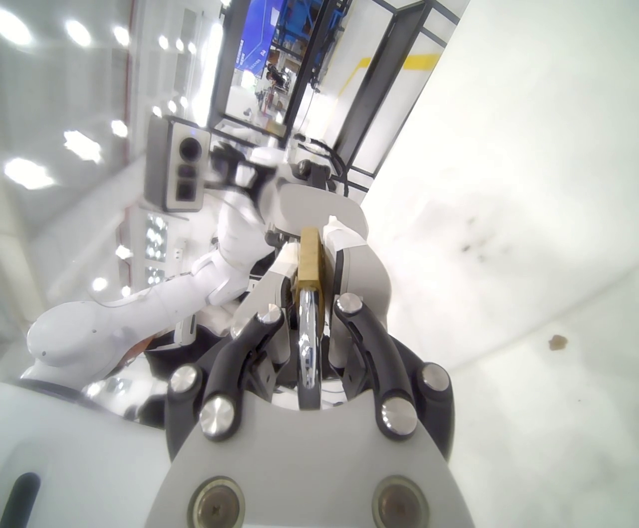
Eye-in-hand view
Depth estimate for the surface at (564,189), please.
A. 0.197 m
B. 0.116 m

A

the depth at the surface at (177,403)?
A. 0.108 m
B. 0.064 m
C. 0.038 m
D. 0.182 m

B

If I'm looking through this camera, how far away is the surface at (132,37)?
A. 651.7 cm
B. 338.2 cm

B

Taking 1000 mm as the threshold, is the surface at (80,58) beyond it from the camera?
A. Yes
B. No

A

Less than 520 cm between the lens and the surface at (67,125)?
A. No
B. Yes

B

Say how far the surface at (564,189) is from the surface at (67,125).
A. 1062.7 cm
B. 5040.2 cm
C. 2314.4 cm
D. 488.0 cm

D

